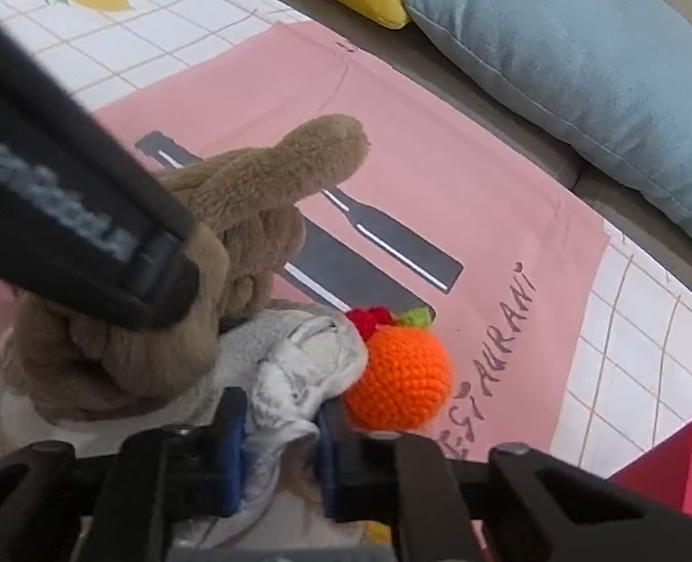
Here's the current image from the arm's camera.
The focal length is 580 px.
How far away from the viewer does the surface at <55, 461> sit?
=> 3 in.
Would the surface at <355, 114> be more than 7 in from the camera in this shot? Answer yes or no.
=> Yes.
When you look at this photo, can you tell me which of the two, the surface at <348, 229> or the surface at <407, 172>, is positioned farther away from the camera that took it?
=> The surface at <407, 172>.
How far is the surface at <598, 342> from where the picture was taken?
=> 13 in.
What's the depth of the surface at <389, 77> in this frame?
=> 18 in.
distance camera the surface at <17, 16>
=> 13 in.
